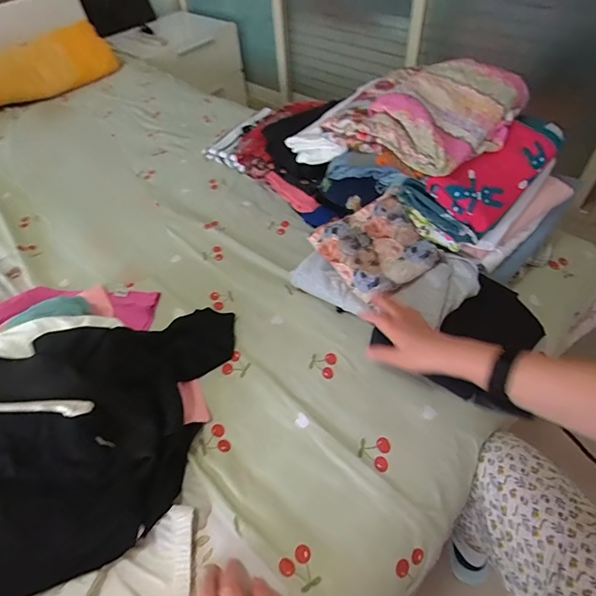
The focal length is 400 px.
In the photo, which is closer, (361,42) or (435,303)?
(435,303)

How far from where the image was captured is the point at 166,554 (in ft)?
1.55

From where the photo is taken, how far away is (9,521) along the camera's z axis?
1.457 ft

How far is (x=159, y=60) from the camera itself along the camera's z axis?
6.319 feet

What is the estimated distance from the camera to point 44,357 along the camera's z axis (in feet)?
1.69

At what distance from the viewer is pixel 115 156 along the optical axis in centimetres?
115.1

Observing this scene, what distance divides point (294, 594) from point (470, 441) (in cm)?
30.6

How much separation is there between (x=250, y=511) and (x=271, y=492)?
35 millimetres

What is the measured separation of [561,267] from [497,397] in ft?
1.56

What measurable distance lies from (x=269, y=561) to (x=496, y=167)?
2.142ft

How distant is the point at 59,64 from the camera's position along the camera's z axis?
1515 mm

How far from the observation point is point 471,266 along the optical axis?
27.00 inches

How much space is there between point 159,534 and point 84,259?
0.59 metres

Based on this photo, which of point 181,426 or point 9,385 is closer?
point 9,385

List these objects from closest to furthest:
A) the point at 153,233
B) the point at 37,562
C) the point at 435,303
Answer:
1. the point at 37,562
2. the point at 435,303
3. the point at 153,233

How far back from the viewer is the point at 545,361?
1.425 feet

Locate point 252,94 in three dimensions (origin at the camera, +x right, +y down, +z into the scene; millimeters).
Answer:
(-249, -1116, 2180)

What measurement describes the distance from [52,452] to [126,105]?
1300 mm

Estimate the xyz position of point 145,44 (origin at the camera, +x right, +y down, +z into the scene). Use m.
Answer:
(-0.730, -1.214, 1.904)

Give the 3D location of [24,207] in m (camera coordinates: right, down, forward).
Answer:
(-0.690, -0.229, 1.004)

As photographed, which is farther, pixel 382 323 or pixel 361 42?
pixel 361 42

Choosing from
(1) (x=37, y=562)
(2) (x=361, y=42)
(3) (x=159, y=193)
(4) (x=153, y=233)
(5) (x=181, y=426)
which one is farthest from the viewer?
(2) (x=361, y=42)

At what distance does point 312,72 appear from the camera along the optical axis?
7.049 feet
